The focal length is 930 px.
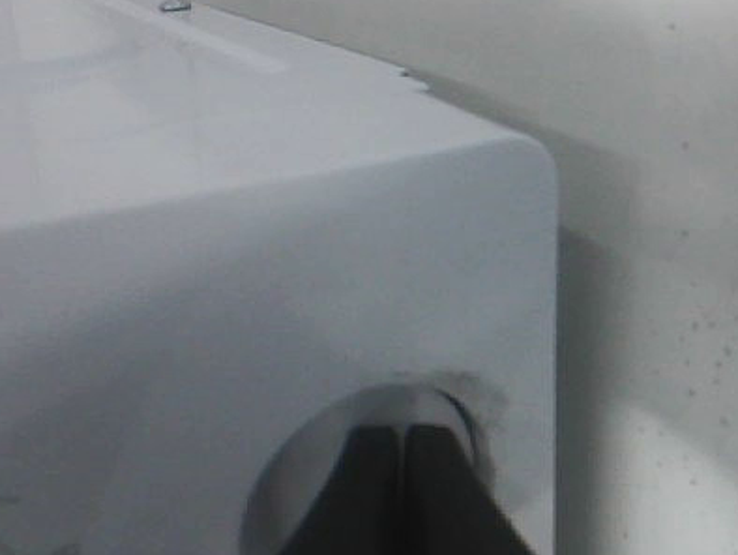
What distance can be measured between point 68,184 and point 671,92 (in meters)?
0.075

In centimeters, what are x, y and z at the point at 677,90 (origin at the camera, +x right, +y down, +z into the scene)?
(4.0, -2.4, 12.0)

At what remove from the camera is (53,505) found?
10.1cm

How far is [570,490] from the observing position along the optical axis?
0.162 meters

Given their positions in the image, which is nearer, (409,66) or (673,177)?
(673,177)

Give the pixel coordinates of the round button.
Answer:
(293, 520)

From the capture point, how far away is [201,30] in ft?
0.715

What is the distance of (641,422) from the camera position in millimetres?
140

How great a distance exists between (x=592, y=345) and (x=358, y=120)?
0.053 m

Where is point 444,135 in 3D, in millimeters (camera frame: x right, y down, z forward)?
(9, -18, 116)

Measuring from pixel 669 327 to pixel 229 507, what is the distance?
0.064m

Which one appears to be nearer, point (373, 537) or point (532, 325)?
point (373, 537)

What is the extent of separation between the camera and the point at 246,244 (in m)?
0.102

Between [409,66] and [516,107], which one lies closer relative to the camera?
[516,107]

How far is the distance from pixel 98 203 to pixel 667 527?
0.312ft

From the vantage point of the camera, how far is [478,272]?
0.382 ft

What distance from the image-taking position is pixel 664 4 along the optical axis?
119mm

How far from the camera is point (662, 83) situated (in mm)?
122
